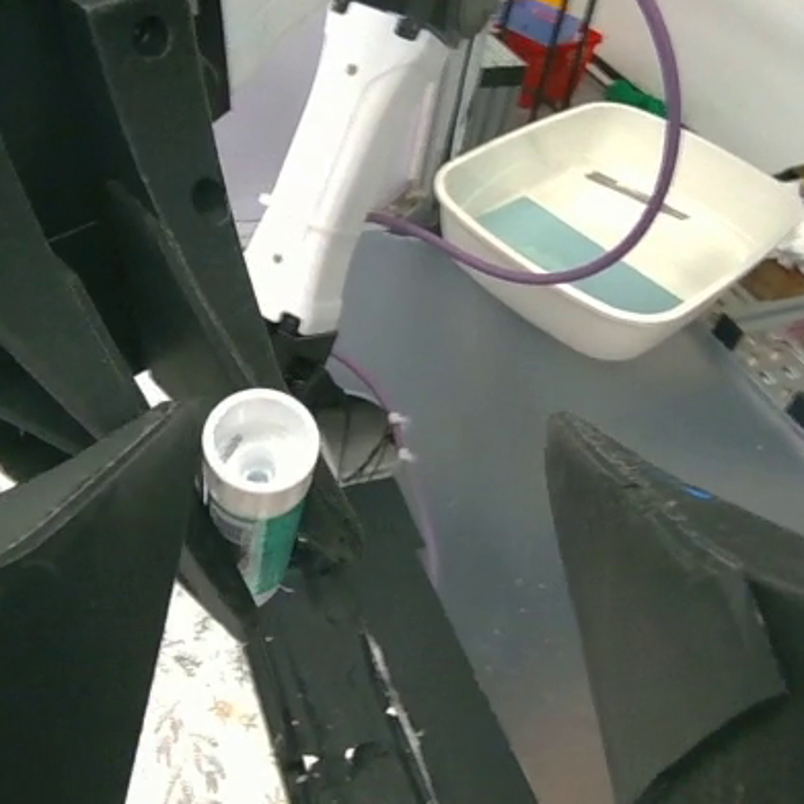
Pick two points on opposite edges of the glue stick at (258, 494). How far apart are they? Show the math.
Actual span: about 1.8 cm
Edge pixels: (204, 479), (301, 506)
Span in the image = sqrt((301 - 204)^2 + (506 - 479)^2) = 101 px
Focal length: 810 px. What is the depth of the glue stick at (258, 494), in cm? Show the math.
Depth = focal length * actual span / span in the image = 810 * 1.8 / 101 = 14.4 cm
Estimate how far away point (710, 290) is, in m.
0.707
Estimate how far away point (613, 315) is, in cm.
66.6
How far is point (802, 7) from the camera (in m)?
2.465
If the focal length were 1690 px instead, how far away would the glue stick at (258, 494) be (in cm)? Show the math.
Depth = focal length * actual span / span in the image = 1690 * 1.8 / 101 = 30.1 cm
